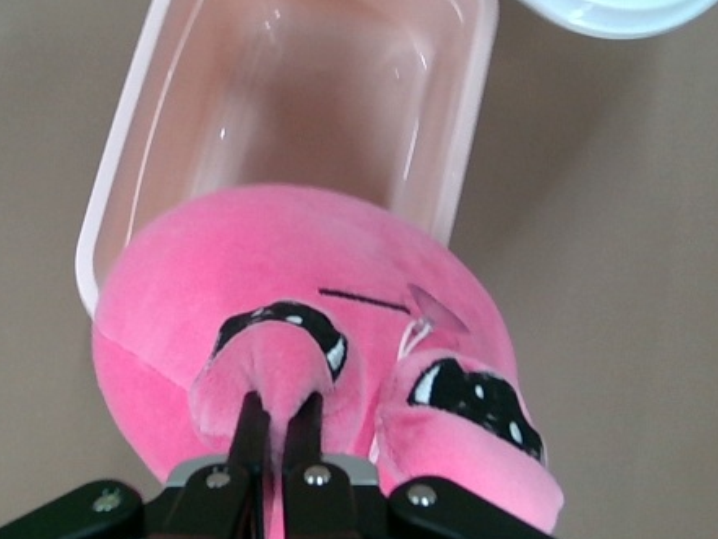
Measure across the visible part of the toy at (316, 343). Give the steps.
True span ≈ 14.6 cm
Edges: (97, 314), (516, 371)
Span in pixels = √((516 - 97)² + (371 - 314)²) = 423 px
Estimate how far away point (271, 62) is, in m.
0.575
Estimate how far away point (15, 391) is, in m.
0.543
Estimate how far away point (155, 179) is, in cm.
48.3
